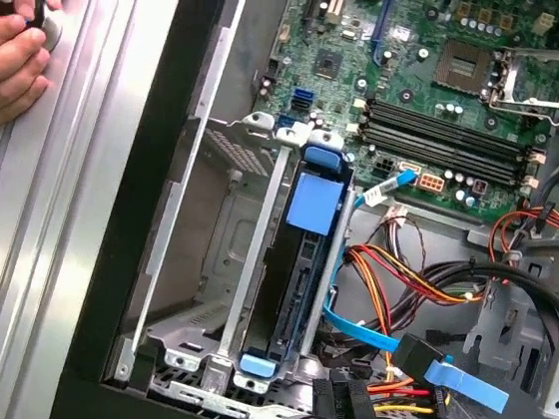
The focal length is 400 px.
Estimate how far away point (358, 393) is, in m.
0.14
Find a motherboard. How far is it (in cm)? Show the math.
Location: (403, 77)
Endpoints: (264, 111), (555, 111)
Size in the image = 555 - 264 = 291 px
Physical size ≈ 24.1 cm
Depth = focal length · physical size / size in the image = 400 · 24.1 / 291 = 33.1 cm
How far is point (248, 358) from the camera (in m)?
0.19
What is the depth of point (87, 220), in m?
0.36
